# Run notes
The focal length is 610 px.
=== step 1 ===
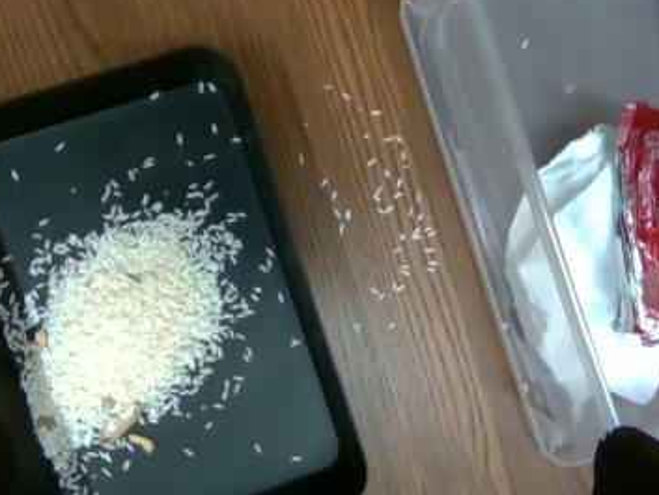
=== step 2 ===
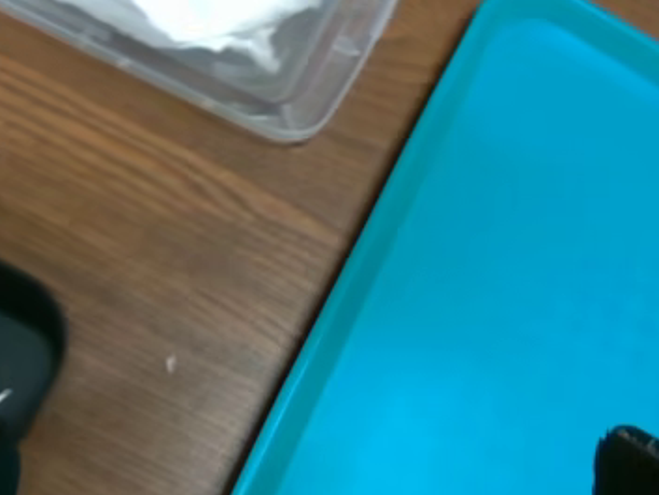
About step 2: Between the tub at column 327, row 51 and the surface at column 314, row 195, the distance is 0.074 m.
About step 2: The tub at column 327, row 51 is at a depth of 0.294 m.
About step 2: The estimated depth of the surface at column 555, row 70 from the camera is 0.339 m.
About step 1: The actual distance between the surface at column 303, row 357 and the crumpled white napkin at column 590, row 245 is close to 0.181 m.
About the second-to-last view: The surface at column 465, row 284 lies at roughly 0.387 m from the camera.
